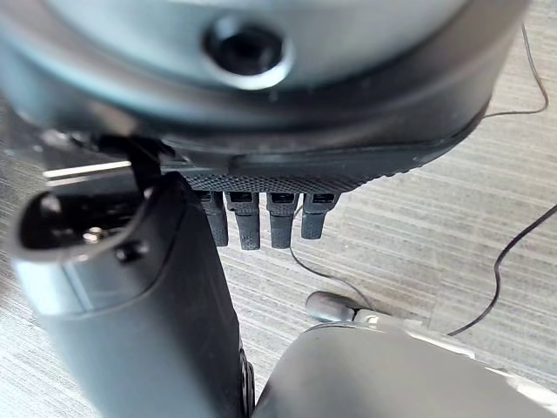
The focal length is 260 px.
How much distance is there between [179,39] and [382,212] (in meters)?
0.621

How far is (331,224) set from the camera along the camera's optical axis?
0.622 metres

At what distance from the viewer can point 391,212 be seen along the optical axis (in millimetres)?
603

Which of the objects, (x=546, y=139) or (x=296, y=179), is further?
(x=546, y=139)

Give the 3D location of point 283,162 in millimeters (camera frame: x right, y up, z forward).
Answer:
(1, 14, 65)

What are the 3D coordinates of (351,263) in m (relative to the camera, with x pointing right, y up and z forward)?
(0.167, -0.104, 0.599)

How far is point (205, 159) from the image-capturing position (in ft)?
0.207

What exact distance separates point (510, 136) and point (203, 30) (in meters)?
0.796

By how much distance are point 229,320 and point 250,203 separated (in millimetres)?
72

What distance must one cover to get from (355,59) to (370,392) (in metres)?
0.158

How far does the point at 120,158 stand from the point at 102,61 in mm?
16

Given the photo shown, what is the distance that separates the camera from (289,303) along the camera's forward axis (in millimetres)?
617

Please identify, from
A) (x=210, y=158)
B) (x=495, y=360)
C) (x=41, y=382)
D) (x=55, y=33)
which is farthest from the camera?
(x=41, y=382)

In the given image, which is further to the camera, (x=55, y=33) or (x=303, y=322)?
(x=303, y=322)

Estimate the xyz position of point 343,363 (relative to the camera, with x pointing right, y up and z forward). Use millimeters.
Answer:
(40, -89, 161)

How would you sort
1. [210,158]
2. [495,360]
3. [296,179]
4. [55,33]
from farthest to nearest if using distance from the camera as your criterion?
[495,360] → [296,179] → [210,158] → [55,33]

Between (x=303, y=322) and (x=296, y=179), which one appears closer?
(x=296, y=179)

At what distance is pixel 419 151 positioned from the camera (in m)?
0.066

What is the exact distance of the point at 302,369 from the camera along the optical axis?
0.157 m

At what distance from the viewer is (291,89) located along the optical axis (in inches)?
1.92

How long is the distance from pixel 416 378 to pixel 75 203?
199mm

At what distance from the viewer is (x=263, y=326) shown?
62.0 cm

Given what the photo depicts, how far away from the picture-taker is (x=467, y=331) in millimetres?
547
